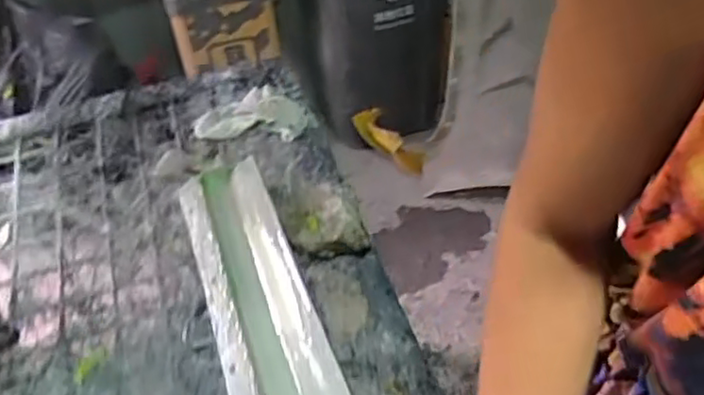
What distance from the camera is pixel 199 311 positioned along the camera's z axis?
732mm

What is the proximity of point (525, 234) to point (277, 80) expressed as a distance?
70.7cm

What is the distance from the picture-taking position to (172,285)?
76.5 centimetres

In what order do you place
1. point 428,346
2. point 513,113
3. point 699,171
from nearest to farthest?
point 699,171 < point 428,346 < point 513,113

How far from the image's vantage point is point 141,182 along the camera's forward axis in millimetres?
874

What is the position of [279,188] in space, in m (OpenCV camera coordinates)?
(-0.092, -0.012, 0.839)

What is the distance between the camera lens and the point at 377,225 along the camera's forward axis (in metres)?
2.048

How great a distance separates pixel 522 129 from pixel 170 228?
126.4cm

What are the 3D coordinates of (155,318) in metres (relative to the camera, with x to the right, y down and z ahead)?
(-0.219, 0.135, 0.737)

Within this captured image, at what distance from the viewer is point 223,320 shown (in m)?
0.661

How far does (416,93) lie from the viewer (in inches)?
90.33

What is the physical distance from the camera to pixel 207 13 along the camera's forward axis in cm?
191.6

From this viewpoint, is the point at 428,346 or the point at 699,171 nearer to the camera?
the point at 699,171

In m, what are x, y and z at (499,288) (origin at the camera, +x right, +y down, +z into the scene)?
(0.086, 0.053, 0.379)

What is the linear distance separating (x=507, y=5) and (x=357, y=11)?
43.7cm

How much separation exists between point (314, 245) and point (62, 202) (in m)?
0.370

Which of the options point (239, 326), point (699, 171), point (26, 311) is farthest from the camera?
point (26, 311)

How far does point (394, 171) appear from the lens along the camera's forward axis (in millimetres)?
2107

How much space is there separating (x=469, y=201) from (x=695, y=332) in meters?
1.718

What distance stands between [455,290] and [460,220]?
0.314 meters

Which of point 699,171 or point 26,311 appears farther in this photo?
point 26,311

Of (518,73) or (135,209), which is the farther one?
(518,73)

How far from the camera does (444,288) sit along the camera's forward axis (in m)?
1.781
